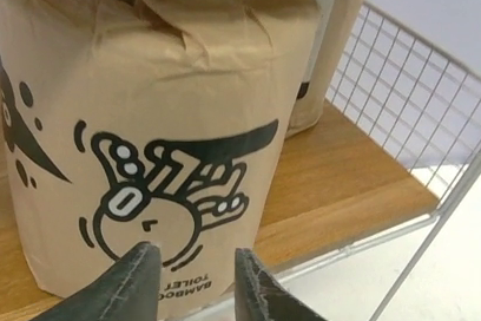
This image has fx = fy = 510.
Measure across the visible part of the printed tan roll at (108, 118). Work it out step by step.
Physical size ~ 9.5 cm
Opposite edges: (2, 101), (280, 147)
Size in the image = sqrt((280 - 2)**2 + (147 - 101)**2) = 282 px
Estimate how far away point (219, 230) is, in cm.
18.9
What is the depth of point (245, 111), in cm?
15.5
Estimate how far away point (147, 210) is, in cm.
17.2
